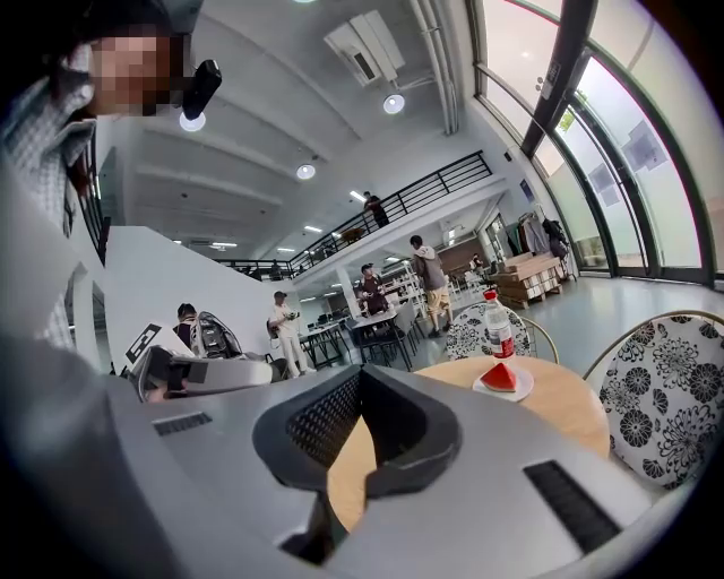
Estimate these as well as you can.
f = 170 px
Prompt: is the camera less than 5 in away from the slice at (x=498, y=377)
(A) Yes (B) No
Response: B

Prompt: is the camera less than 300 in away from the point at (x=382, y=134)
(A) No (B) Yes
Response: B

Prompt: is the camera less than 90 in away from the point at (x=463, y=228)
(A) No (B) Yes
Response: A

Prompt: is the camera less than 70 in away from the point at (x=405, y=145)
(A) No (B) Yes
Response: A

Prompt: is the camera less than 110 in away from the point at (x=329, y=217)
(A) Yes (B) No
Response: B

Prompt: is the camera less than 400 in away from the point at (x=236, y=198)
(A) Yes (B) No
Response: A

